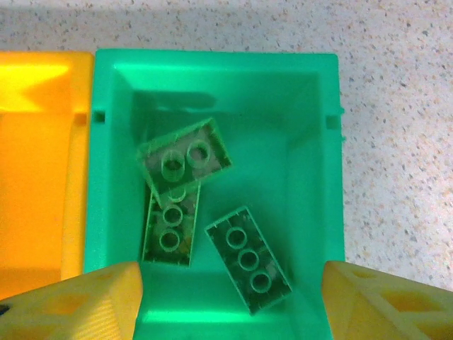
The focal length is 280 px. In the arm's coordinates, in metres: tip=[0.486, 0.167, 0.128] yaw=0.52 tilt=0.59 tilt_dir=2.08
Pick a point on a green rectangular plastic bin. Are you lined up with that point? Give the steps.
Green rectangular plastic bin: at (274, 106)
Spot straight below the gripper: (230, 243)
Offset right in the picture: about 0.030 m
Offset up in the picture: about 0.089 m
Picture right, in the arm's axes = (cos(yaw), sin(yaw)) = (cos(0.52), sin(0.52)) = (0.868, 0.497)
Picture up, in the arm's axes = (-sin(yaw), cos(yaw)) = (-0.497, 0.868)
Move = offset right * picture right + offset up * picture up = 0.030 * (0.868, 0.497) + 0.089 * (-0.497, 0.868) = (-0.018, 0.092) m
Goal = tip + move = (0.486, 0.167) + (-0.018, 0.092) = (0.468, 0.259) m
Distance to move = sqrt((-0.018)^2 + 0.092^2) = 0.094 m
Lined up (within 0.02 m)? 0.094 >= 0.02, so no
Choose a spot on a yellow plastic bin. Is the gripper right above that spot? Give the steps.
Yellow plastic bin: at (46, 86)
Spot straight below the gripper: (230, 243)
Offset right in the picture: about -0.104 m
Offset up in the picture: about 0.093 m
Picture right, in the arm's axes = (cos(yaw), sin(yaw)) = (cos(0.52), sin(0.52)) = (0.868, 0.497)
Picture up, in the arm's axes = (-sin(yaw), cos(yaw)) = (-0.497, 0.868)
Move = offset right * picture right + offset up * picture up = -0.104 * (0.868, 0.497) + 0.093 * (-0.497, 0.868) = (-0.136, 0.029) m
Goal = tip + move = (0.486, 0.167) + (-0.136, 0.029) = (0.350, 0.196) m
Distance to move = sqrt((-0.136)^2 + 0.029^2) = 0.139 m
Lined up (within 0.02 m)? 0.139 >= 0.02, so no
